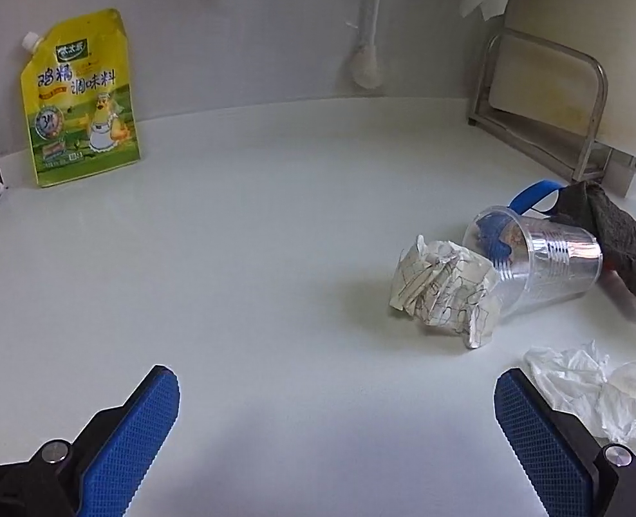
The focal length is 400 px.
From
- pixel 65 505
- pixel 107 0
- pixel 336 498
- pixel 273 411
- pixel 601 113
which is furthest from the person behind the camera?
pixel 601 113

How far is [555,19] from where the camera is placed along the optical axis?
390mm

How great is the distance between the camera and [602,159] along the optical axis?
16.89 inches

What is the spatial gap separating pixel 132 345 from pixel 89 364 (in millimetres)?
30

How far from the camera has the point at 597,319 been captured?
0.783 feet

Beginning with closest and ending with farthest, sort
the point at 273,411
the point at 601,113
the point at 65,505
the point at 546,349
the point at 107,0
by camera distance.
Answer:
1. the point at 65,505
2. the point at 273,411
3. the point at 546,349
4. the point at 107,0
5. the point at 601,113

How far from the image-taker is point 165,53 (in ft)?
1.213

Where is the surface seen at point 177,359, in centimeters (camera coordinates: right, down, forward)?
(-7.8, 5.5, 20.4)

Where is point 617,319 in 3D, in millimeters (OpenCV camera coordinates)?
(230, 47, 239)

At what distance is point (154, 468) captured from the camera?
0.152 meters

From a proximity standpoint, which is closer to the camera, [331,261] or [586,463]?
[586,463]

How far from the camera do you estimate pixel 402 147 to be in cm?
46.7

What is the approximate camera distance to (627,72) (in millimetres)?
315

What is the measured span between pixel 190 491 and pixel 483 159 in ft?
1.540

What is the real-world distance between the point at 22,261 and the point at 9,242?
4.3cm

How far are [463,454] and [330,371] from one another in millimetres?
82

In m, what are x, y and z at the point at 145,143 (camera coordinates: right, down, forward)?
(-0.197, -0.130, 0.406)

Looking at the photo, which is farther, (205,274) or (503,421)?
(205,274)

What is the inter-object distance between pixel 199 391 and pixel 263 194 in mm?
204

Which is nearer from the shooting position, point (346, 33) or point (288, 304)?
point (288, 304)

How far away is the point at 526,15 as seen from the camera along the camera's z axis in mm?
432

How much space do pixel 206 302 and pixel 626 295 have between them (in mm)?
332

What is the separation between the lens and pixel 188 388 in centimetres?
18.9
